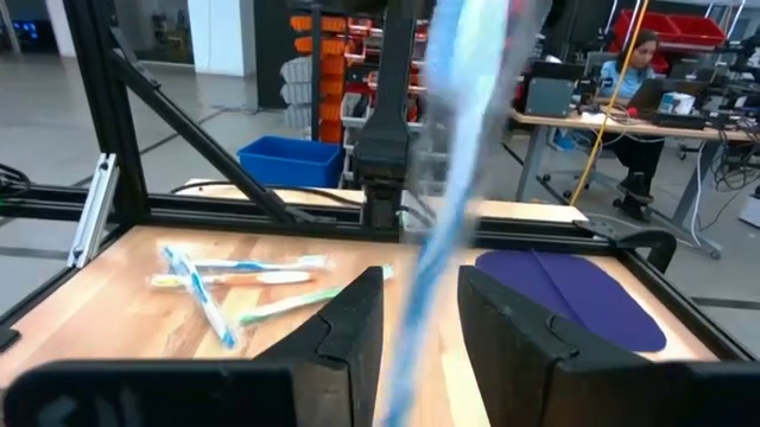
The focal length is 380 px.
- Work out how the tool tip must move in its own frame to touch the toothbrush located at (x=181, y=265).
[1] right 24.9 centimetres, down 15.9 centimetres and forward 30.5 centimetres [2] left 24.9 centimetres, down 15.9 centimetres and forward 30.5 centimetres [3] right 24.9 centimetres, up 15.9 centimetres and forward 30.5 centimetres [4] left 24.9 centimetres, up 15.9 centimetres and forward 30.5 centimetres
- [2]
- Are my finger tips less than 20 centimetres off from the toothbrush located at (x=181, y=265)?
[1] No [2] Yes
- [1]
